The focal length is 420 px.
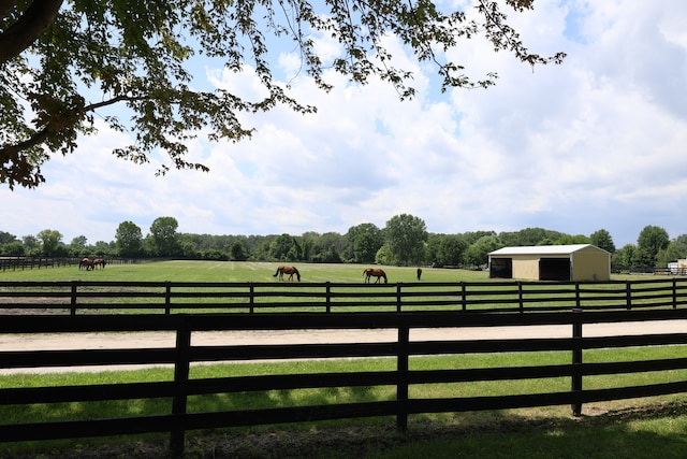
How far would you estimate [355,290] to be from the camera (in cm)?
2877

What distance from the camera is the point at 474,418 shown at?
5254 mm

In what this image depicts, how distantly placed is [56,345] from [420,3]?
35.4 feet

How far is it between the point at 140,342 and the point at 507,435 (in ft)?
30.5

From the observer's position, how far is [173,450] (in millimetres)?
3939

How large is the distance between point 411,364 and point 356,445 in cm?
370

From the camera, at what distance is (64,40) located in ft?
25.3

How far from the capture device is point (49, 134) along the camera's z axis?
21.4 ft

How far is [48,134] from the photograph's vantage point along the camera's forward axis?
6543 millimetres

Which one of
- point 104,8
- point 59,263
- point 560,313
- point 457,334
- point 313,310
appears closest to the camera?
point 560,313

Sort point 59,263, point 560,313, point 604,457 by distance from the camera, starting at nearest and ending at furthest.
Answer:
point 604,457 → point 560,313 → point 59,263

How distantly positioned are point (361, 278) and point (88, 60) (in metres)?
39.5

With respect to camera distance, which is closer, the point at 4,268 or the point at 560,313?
the point at 560,313

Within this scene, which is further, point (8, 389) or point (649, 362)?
point (649, 362)

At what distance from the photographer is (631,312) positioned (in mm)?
5203

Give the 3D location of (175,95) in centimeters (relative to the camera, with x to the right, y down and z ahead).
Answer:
(-386, -308, 953)

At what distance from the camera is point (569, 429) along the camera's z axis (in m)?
4.87

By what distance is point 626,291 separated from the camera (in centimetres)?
1695

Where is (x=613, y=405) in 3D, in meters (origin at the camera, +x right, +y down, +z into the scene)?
(3.79, 2.47, 5.83)

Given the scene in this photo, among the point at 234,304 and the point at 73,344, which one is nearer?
the point at 73,344

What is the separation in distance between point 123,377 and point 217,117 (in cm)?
651

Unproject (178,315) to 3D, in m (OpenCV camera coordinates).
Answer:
(-1.54, 0.80, 3.87)

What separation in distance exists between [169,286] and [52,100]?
7.32 meters
